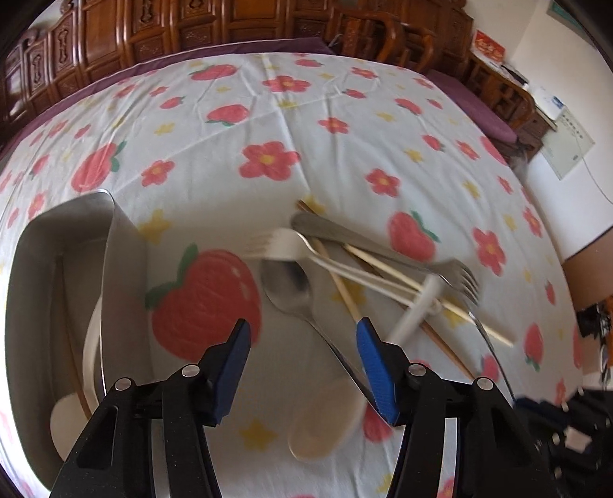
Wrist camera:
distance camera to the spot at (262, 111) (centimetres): 25
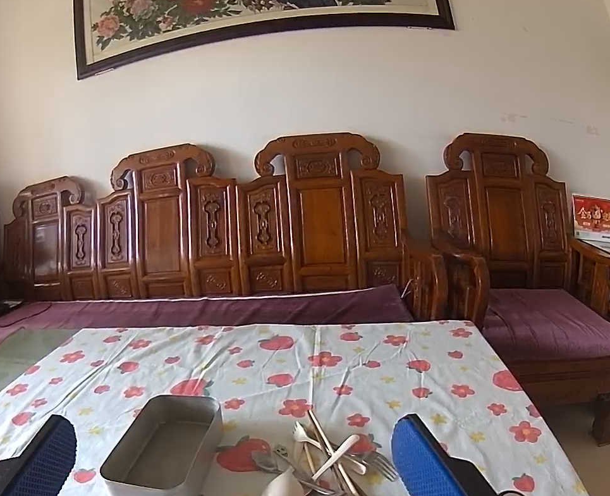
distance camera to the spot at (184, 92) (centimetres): 164
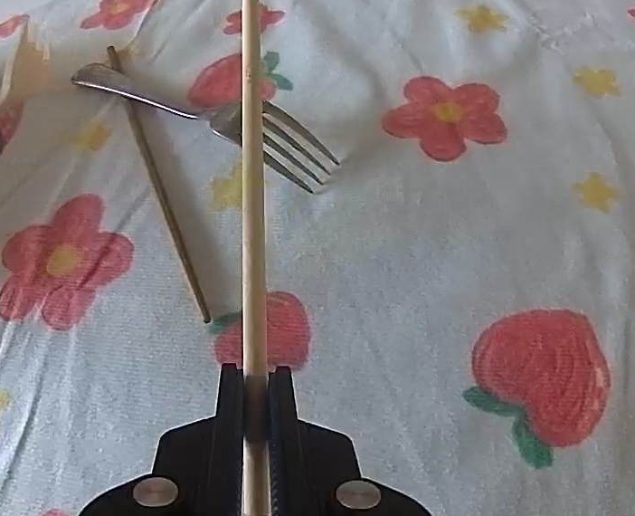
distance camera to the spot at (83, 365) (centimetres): 19
